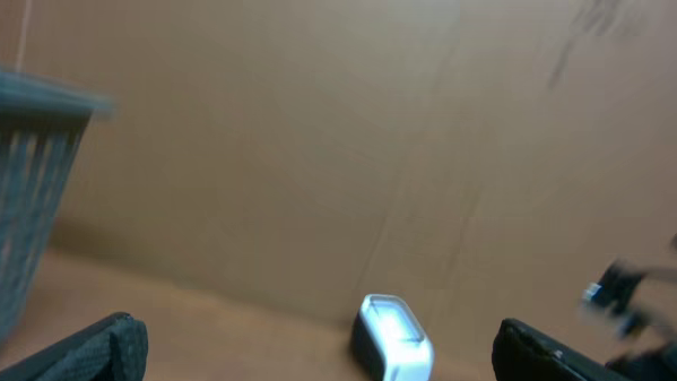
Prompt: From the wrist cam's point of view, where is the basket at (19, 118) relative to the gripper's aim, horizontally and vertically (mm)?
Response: Correction is 205 millimetres to the left and 15 millimetres up.

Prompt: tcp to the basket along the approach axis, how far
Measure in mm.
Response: 181 millimetres.

